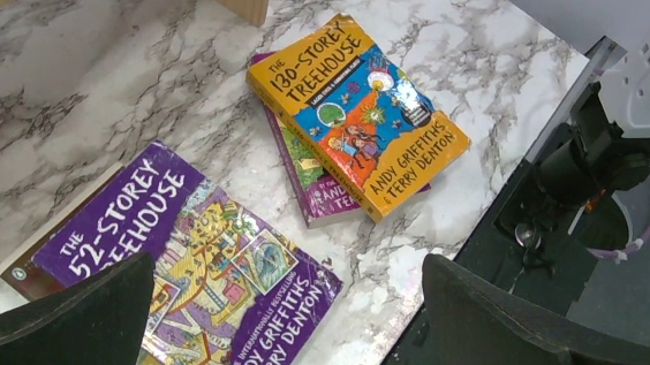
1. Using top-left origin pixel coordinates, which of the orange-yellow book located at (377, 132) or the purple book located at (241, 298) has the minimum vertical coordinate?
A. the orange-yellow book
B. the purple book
A
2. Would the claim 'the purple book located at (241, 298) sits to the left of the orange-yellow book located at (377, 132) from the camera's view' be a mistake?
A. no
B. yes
A
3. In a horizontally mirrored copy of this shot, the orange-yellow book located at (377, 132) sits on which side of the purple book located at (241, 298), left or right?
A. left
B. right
A
